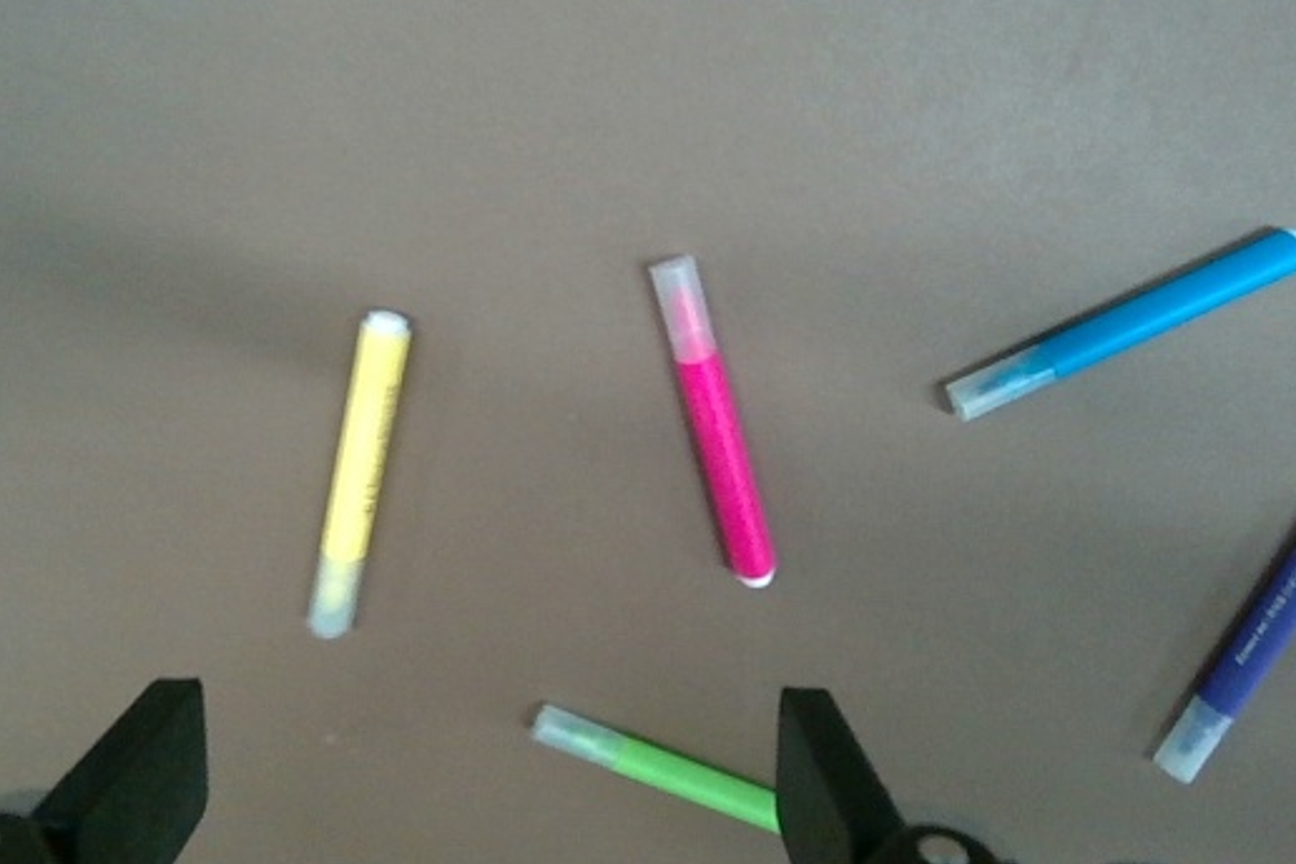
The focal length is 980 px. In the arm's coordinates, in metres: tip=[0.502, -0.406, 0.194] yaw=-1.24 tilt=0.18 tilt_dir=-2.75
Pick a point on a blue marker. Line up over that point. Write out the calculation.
Blue marker: pixel (1287, 252)
Spot straight below the gripper: (520, 396)
Gap right in the image ≈ 0.273 m
Gap up in the image ≈ 0.050 m
Image right, in the arm's axes = (cos(yaw), sin(yaw)) = (cos(-1.24), sin(-1.24)) = (0.325, -0.946)
Image up, in the arm's axes = (-sin(yaw), cos(yaw)) = (0.946, 0.325)
Move = gap right × image right + gap up × image up = 0.273 × (0.325, -0.946) + 0.050 × (0.946, 0.325) = (0.136, -0.242) m
New position = tip + move = (0.502, -0.406) + (0.136, -0.242) = (0.638, -0.648) m
Length of the move = √(0.136² + (-0.242)²) = 0.278 m
Lined up already (within 0.02 m)? 0.278 ≥ 0.02, so no
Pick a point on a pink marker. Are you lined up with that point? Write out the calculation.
Pink marker: pixel (702, 367)
Spot straight below the gripper: (520, 396)
Gap right in the image ≈ 0.066 m
Gap up in the image ≈ 0.012 m
Image right, in the arm's axes = (cos(yaw), sin(yaw)) = (cos(-1.24), sin(-1.24)) = (0.325, -0.946)
Image up, in the arm's axes = (-sin(yaw), cos(yaw)) = (0.946, 0.325)
Move = gap right × image right + gap up × image up = 0.066 × (0.325, -0.946) + 0.012 × (0.946, 0.325) = (0.033, -0.059) m
New position = tip + move = (0.502, -0.406) + (0.033, -0.059) = (0.535, -0.465) m
Length of the move = √(0.033² + (-0.059)²) = 0.068 m
Lined up (within 0.02 m)? 0.068 ≥ 0.02, so no
